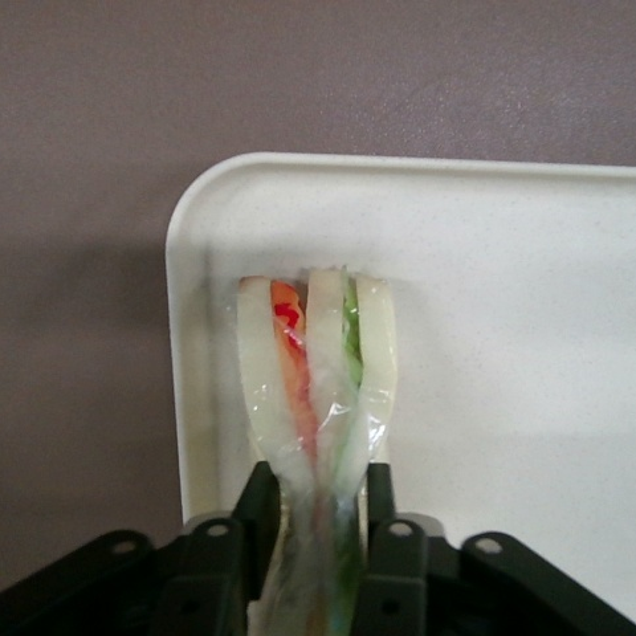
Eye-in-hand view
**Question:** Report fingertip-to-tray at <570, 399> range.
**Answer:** 0.102 m

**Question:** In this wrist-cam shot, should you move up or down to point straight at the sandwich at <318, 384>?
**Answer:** up

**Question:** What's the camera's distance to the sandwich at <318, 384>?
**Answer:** 0.148 m

